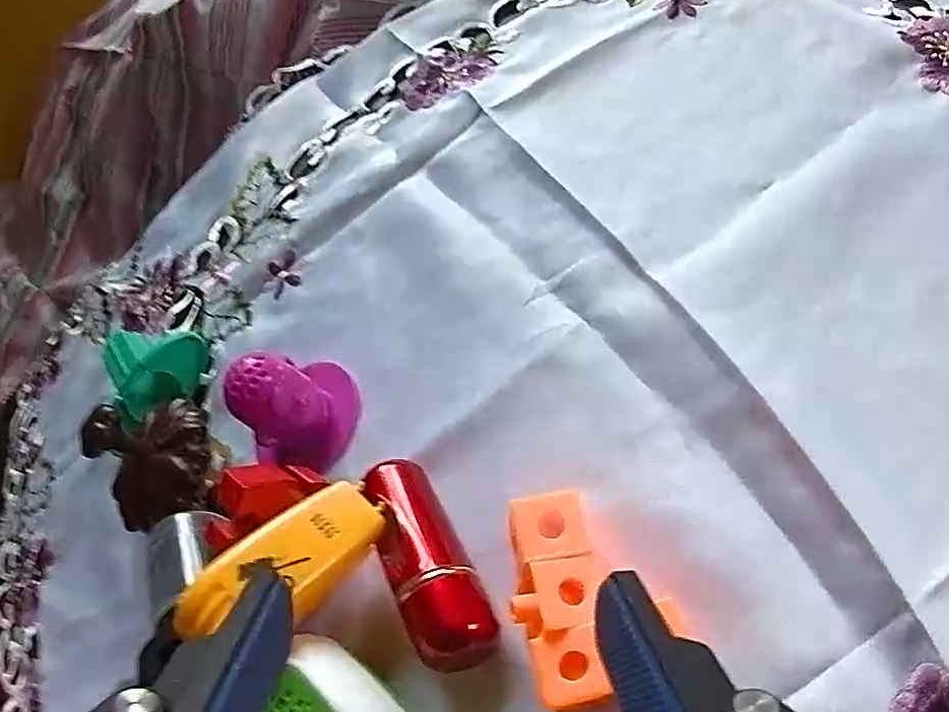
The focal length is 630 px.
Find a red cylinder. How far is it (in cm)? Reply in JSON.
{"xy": [437, 568], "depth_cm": 17.6}
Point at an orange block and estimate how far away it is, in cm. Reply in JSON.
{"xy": [559, 608], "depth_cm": 15.7}
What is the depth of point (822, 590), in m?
0.14
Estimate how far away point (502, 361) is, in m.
0.23
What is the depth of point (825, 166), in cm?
19.4
